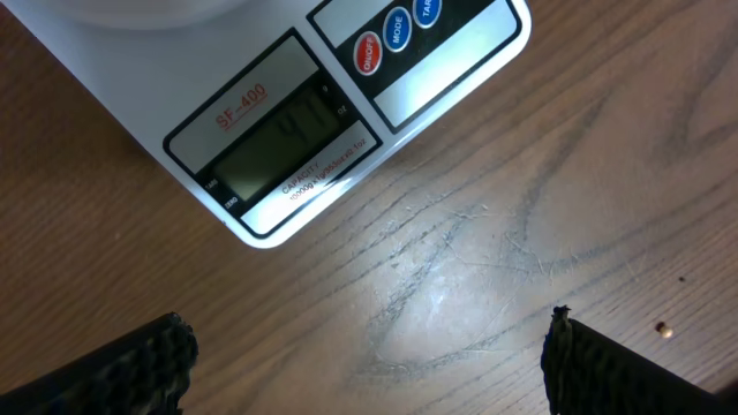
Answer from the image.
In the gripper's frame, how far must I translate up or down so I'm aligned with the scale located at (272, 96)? Go 4.8 centimeters up.
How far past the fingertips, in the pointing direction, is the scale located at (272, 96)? 7.6 centimeters forward.
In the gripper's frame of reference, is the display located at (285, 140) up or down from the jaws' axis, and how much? Go 3.1 centimeters up.
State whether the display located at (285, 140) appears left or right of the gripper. It's left for the display located at (285, 140).
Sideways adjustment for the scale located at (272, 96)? It's 3.7 centimeters left.
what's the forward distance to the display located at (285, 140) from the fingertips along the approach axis That'd be 7.5 centimeters.
